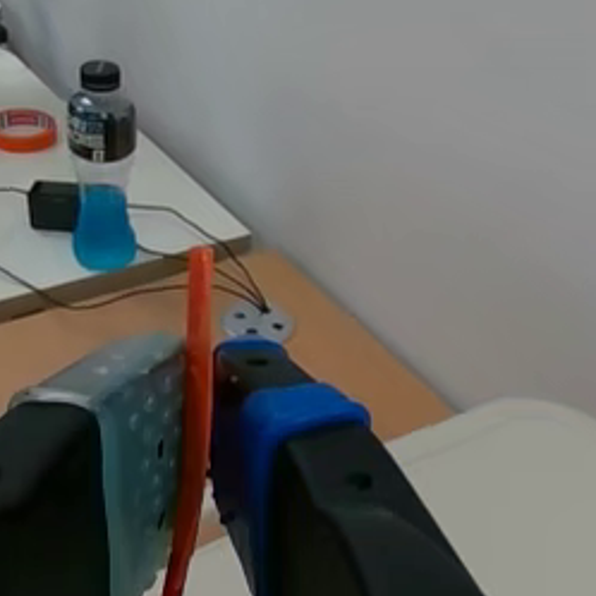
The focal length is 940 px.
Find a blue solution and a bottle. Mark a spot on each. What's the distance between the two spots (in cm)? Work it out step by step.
Blue solution: at (104, 233), depth: about 101.1 cm
Bottle: at (104, 137), depth: about 92.6 cm
Gap in the image plane: about 8.6 cm
Depth gap = 101.1 - 92.6 = 8.5 cm
Straight-line distance = sqrt(gap in the image plane^2 + depth gap^2) = sqrt(8.6^2 + 8.5^2) = 12.1 cm
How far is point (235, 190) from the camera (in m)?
1.142
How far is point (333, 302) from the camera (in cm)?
103.3
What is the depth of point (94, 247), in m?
1.018
